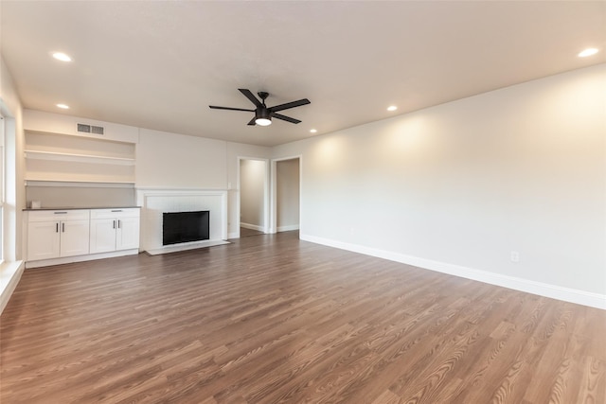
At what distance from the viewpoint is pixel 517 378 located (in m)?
1.74

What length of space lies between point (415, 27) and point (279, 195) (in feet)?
20.6

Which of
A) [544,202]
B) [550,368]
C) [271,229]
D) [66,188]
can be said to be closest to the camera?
[550,368]

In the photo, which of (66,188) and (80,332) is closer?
(80,332)

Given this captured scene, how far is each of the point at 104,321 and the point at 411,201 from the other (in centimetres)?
441

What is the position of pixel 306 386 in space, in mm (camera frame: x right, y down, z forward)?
(21, 1191, 1651)

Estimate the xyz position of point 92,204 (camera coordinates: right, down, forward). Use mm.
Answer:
(-4165, 56, 5062)

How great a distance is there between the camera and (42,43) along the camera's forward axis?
237cm

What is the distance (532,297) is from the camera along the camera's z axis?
121 inches

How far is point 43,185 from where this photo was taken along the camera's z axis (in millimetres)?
4609

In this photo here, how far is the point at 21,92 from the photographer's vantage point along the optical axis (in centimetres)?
351

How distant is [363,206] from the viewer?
5195 millimetres

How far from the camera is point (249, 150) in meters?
7.11

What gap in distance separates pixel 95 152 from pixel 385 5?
5731 millimetres

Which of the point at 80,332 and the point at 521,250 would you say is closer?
the point at 80,332

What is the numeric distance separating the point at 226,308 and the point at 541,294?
3.73 metres

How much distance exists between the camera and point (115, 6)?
1891mm

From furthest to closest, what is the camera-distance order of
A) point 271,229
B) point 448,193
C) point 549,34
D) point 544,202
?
point 271,229 → point 448,193 → point 544,202 → point 549,34

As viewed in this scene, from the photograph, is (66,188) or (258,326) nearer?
(258,326)

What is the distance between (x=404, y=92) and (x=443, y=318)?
9.31 feet

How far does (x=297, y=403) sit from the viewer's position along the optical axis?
4.96ft

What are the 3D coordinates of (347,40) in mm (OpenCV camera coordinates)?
(399, -1466, 2318)

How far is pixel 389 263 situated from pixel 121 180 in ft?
18.2
